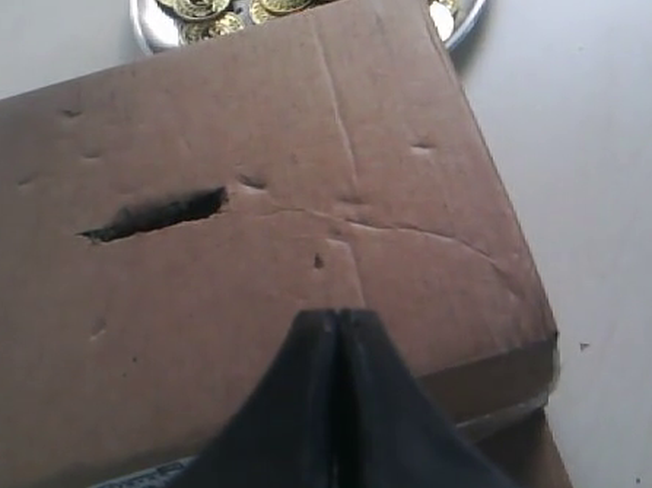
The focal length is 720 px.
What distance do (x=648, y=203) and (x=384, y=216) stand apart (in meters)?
0.156

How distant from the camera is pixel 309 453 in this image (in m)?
0.078

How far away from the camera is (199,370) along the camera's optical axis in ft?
0.661

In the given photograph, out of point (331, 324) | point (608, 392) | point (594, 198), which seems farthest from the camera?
point (594, 198)

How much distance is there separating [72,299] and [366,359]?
0.469 feet

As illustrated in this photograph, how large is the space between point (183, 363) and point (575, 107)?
0.741 feet

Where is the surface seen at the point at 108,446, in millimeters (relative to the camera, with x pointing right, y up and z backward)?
(-57, -53, -197)

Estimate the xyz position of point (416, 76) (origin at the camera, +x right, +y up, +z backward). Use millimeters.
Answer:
(29, 54, -228)

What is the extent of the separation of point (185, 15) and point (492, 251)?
266mm

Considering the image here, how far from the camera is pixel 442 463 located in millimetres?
76

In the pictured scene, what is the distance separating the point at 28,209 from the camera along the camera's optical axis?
0.233 metres

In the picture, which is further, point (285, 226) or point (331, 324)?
point (285, 226)

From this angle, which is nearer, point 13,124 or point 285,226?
point 285,226

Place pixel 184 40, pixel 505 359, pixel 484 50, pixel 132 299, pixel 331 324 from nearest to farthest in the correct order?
pixel 331 324, pixel 505 359, pixel 132 299, pixel 484 50, pixel 184 40

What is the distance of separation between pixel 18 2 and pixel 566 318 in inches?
14.10

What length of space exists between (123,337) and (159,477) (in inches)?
1.54

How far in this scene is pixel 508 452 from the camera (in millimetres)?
275

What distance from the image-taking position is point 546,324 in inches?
7.46

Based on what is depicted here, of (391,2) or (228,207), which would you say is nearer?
(228,207)

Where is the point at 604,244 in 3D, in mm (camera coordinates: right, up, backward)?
(118, 0, -305)

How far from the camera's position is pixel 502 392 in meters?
0.210

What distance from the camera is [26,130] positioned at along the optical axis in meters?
0.246

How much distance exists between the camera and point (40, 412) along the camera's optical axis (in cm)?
20.4
